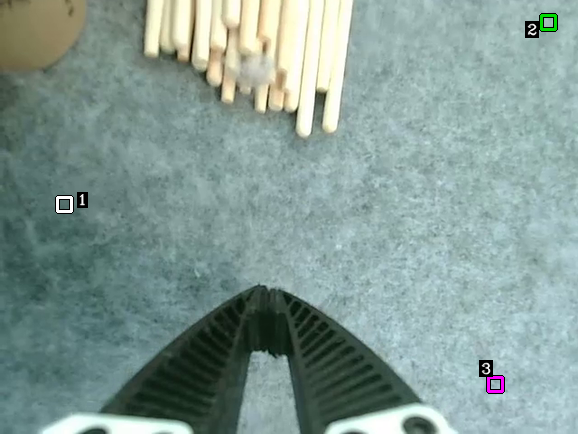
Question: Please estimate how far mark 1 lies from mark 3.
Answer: 6.7 in

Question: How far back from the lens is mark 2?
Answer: 7.1 in

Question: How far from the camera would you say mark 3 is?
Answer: 6.3 in

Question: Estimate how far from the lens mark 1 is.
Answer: 5.2 in

